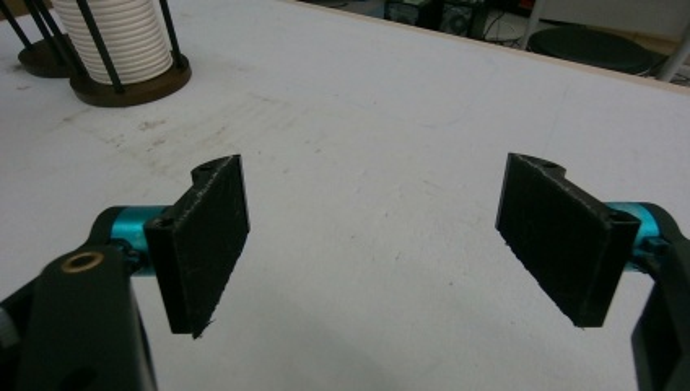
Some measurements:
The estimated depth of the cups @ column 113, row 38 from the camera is 0.298 metres.
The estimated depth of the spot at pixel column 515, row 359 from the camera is 0.160 metres.
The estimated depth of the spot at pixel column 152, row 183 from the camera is 0.244 metres.
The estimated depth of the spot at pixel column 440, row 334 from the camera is 0.168 metres.
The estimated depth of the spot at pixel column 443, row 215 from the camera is 0.224 metres.
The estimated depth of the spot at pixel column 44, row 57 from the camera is 0.370 metres.
